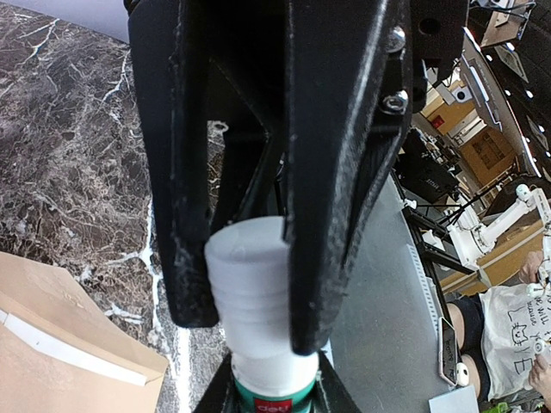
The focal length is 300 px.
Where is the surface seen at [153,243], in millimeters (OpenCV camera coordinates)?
(-120, 38, 293)

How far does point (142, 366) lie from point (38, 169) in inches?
8.93

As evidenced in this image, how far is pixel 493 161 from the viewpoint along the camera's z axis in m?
4.258

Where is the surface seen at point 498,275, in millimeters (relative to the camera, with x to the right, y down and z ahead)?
(1753, 517, 1740)

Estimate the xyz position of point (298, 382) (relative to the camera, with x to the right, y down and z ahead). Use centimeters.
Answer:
(0.7, 4.2, 6.3)

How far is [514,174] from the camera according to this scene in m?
2.122

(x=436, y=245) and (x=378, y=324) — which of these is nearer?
(x=378, y=324)

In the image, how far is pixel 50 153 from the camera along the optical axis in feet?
0.874

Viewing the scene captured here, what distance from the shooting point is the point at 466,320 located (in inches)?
28.87

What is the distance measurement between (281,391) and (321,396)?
12mm

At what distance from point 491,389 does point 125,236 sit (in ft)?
3.590

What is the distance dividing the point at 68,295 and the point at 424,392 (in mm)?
536

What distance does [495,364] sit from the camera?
0.648 metres

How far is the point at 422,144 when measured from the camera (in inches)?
123.03

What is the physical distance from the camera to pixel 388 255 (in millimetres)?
566

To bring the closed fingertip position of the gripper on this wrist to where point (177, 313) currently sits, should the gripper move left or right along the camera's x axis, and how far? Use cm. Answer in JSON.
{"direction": "left", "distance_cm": 2.0}

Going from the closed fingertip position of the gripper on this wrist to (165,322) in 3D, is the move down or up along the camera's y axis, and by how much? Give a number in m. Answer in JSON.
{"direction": "down", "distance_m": 0.054}

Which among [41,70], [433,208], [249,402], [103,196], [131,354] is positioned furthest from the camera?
[433,208]

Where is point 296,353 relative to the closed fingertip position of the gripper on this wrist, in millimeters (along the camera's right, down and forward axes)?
(2, -29, -46)

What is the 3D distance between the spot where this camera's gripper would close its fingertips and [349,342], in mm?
326

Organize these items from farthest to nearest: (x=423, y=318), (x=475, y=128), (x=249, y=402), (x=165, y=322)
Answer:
(x=475, y=128)
(x=423, y=318)
(x=165, y=322)
(x=249, y=402)

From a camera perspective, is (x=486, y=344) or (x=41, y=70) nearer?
(x=41, y=70)

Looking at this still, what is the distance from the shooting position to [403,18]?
47mm

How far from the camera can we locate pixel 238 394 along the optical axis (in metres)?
0.073

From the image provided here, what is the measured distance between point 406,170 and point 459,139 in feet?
8.200

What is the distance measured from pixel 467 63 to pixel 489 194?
386.3 centimetres

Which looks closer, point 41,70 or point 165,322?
point 165,322
